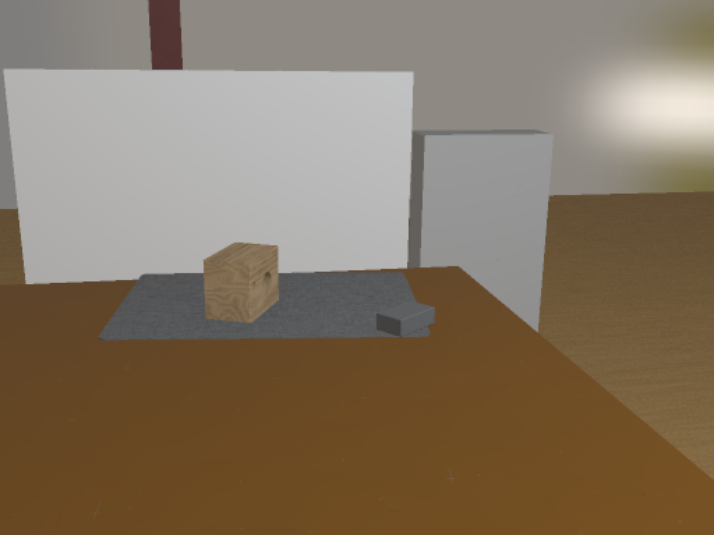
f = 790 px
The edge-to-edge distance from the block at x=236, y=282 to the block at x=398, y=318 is 15.2 centimeters.
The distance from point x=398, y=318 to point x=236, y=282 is 20.2 centimeters.
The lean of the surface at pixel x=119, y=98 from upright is 0 deg.
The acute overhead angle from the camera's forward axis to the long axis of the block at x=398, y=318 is 42 deg.
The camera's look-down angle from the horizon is 16 deg.
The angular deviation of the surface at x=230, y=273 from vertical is 0 deg.
